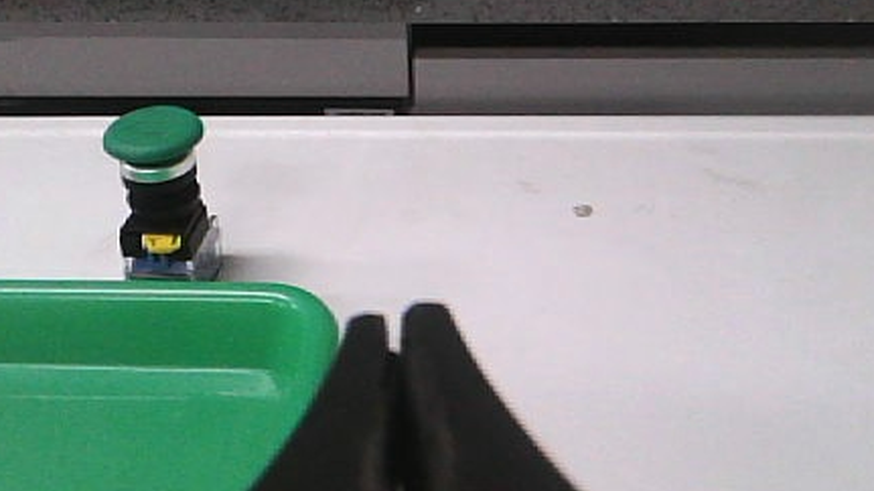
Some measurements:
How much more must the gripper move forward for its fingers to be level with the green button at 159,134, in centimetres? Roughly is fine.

26

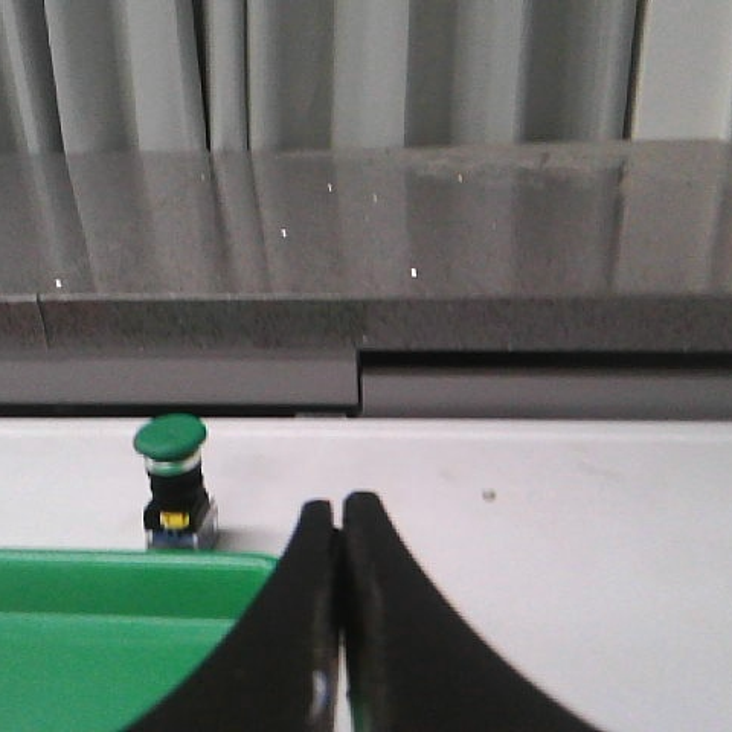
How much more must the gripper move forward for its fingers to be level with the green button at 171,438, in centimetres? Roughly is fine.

25

